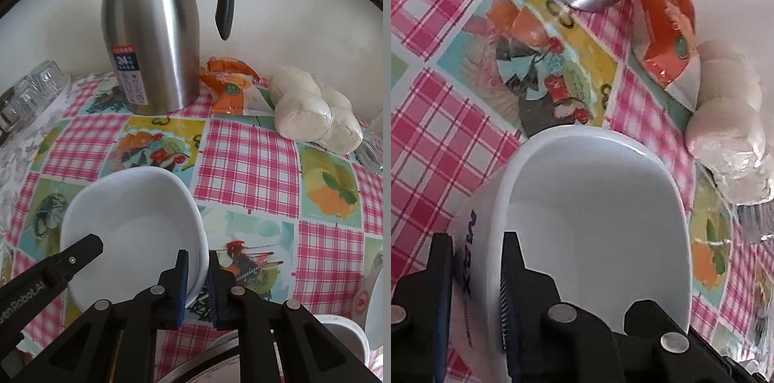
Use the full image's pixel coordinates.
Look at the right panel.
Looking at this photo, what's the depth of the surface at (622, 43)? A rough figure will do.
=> It's roughly 29 cm from the lens.
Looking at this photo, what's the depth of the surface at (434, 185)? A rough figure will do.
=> It's roughly 15 cm from the lens.
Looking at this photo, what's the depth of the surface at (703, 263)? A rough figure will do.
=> It's roughly 34 cm from the lens.
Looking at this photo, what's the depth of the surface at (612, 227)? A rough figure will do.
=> It's roughly 18 cm from the lens.
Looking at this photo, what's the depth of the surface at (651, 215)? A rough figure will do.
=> It's roughly 17 cm from the lens.
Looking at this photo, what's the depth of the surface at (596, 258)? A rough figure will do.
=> It's roughly 19 cm from the lens.
